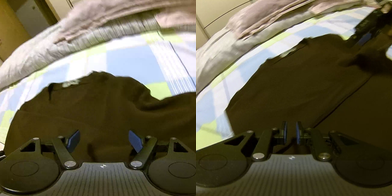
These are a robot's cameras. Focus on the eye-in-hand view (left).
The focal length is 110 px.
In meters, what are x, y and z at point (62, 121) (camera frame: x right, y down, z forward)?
(-0.085, 0.054, 0.251)

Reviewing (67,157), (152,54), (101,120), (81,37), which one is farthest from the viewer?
(81,37)

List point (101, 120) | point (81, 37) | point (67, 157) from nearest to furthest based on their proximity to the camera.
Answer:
point (67, 157) → point (101, 120) → point (81, 37)

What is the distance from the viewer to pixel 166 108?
182 millimetres

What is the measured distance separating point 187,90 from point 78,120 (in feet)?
0.842

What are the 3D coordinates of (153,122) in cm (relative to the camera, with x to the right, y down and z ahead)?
(9.6, 4.1, 17.4)

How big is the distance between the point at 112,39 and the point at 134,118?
1.084 feet

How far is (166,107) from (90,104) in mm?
161

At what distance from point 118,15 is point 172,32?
21.2cm

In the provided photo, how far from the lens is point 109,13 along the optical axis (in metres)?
0.343

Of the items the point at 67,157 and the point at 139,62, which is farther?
the point at 139,62

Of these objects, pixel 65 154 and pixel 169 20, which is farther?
pixel 169 20

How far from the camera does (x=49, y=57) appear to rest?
0.455m

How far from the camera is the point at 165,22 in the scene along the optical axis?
0.277m

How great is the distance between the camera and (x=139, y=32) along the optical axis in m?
0.345

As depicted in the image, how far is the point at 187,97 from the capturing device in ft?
0.575

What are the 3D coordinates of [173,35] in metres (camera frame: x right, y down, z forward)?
(0.266, -0.228, 0.288)

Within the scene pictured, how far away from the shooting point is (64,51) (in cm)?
43.3

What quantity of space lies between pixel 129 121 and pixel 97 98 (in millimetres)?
92

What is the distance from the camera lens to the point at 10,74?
513mm

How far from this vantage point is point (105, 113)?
0.714 feet

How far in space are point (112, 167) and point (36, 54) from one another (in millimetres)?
575

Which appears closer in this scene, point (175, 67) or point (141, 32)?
point (175, 67)
